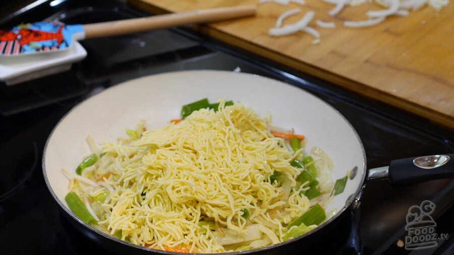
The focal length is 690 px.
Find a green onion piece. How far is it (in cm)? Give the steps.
Location: (310, 216)
Opposite edges: (287, 227), (324, 210)
Apparent size = √((324 − 287)² + (227 − 210)²) = 41 px
Real size ≈ 3.1 cm
Depth = focal length × real size / apparent size = 690 × 3.1 / 41 = 52.2 cm
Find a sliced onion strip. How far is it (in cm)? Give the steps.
Location: (292, 26)
Opposite edges: (270, 35), (314, 14)
Apparent size = √((314 − 270)² + (35 − 14)²) = 49 px
Real size ≈ 5.6 cm
Depth = focal length × real size / apparent size = 690 × 5.6 / 49 = 78.9 cm
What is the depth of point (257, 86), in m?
0.664
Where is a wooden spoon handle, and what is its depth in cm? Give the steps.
Location: (165, 20)
Opposite edges: (85, 31), (254, 8)
Apparent size = √((254 − 85)² + (31 − 8)²) = 171 px
Real size ≈ 19.2 cm
Depth = focal length × real size / apparent size = 690 × 19.2 / 171 = 77.5 cm
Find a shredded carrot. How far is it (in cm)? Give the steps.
Location: (287, 135)
Opposite edges: (271, 133), (303, 137)
Apparent size = √((303 − 271)² + (137 − 133)²) = 32 px
Real size ≈ 3.0 cm
Depth = focal length × real size / apparent size = 690 × 3.0 / 32 = 64.7 cm
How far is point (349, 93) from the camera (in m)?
0.704
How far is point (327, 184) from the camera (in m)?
0.579
